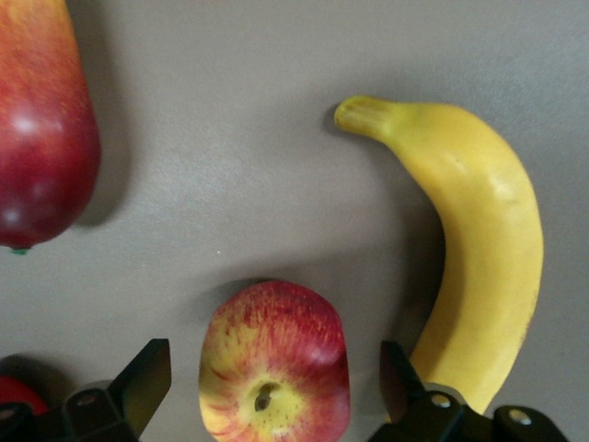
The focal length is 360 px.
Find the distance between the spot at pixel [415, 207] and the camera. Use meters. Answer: 0.185 m
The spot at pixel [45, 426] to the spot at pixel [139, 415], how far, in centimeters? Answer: 2.9 cm
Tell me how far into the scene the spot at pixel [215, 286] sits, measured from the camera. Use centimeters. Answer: 19.7 cm
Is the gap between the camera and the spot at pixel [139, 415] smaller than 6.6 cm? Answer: nope
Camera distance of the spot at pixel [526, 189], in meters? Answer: 0.147 m
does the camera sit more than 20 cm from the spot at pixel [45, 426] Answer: nope
